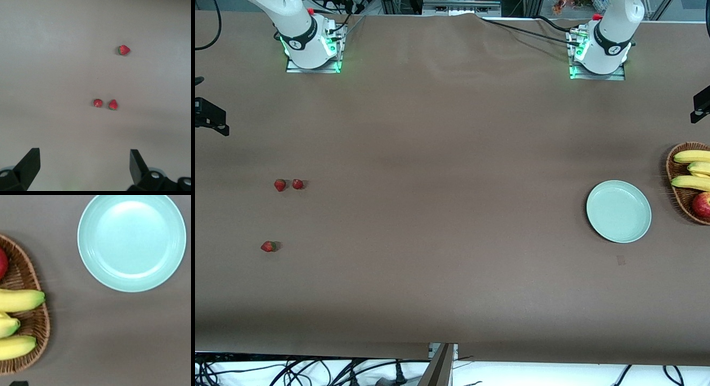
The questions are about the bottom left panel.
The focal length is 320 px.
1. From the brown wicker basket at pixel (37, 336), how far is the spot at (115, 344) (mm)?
151 mm.
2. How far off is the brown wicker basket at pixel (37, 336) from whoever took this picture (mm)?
632 mm.
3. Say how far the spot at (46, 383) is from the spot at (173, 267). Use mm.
349 mm.
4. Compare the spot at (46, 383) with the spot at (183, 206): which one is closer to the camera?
The spot at (183, 206).
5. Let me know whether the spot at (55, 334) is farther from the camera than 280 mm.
Yes.
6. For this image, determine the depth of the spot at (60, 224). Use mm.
600 mm.
